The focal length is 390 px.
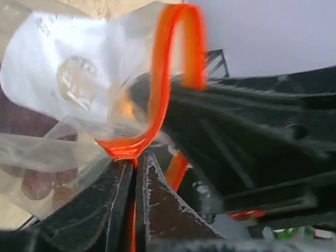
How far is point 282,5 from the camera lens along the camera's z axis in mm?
601

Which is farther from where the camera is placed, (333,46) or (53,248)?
(333,46)

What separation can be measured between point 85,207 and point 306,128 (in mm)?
116

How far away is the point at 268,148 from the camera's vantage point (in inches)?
7.09

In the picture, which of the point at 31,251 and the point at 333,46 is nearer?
the point at 31,251

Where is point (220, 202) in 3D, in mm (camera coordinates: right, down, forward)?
(29, 42, 216)

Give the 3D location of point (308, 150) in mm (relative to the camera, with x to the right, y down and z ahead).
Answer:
(61, 11, 170)

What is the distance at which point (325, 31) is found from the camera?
0.59 metres

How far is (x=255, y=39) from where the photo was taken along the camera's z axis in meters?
0.66

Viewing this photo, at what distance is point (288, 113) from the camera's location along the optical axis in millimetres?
176

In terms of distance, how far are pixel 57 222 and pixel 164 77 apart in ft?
0.24

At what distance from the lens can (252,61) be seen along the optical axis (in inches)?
27.03

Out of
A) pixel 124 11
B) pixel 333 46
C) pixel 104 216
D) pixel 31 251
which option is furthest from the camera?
pixel 333 46

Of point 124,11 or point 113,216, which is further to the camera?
point 124,11

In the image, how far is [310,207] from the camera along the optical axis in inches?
7.59

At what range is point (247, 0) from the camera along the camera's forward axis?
0.63 meters

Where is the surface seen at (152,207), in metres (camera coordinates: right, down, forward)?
(-0.004, 0.018, 0.089)

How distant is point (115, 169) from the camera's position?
117 mm

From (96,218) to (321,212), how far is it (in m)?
0.14

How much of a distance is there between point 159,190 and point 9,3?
12.69 inches

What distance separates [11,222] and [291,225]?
28.3cm

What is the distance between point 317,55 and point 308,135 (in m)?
0.50

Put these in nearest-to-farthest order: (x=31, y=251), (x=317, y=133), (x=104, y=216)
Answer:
(x=31, y=251) < (x=104, y=216) < (x=317, y=133)
